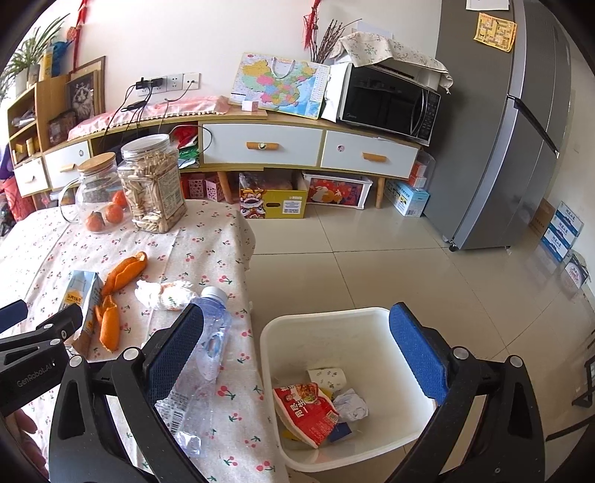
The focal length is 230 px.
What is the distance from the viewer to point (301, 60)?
0.798 meters

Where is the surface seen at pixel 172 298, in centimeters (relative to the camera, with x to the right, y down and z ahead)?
(-13.6, 6.1, 21.8)

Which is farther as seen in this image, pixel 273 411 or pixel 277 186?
pixel 277 186

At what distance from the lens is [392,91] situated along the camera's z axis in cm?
70.0

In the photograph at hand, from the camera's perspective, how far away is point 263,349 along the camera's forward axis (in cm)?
27.5

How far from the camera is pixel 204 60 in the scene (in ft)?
2.454

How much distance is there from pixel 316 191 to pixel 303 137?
28.5 centimetres

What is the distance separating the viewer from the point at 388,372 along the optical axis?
0.326 m

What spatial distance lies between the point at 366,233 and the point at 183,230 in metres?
0.792

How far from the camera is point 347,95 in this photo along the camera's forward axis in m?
0.702

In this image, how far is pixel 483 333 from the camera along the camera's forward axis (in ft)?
1.950

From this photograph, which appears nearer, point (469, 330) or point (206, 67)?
point (469, 330)

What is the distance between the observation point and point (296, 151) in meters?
0.869

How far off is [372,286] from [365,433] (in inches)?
19.07

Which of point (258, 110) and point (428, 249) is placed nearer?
point (258, 110)

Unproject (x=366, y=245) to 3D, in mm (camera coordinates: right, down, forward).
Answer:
(279, 13, 904)

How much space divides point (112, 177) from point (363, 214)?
102.6 centimetres

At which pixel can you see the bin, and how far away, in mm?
(319, 330), 342 mm
